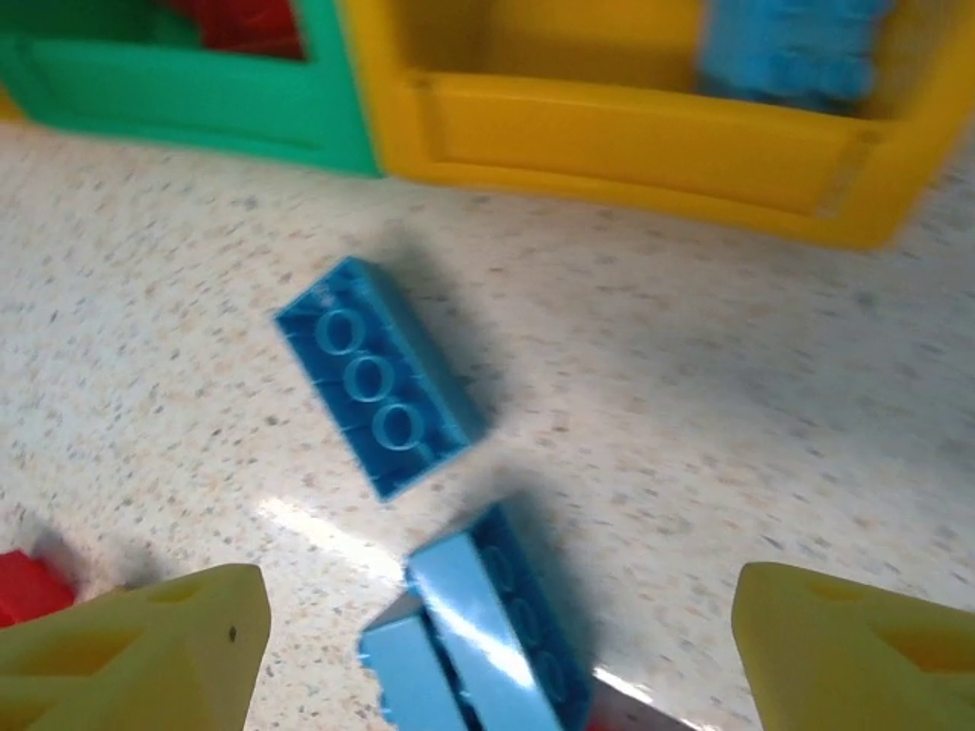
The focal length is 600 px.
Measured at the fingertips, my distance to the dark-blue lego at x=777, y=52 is 12.5 centimeters.
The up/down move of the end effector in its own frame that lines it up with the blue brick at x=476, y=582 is 4.3 centimeters down.
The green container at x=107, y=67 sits 17.2 centimeters from the gripper's fingertips.
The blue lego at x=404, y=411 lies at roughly 17.0 centimeters from the camera.
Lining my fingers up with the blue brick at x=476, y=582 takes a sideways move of 0.5 centimeters to the left.
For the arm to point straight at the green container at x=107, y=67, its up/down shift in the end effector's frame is 7.5 centimeters up.
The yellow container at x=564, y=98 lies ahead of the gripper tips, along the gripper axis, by 7.3 centimeters.
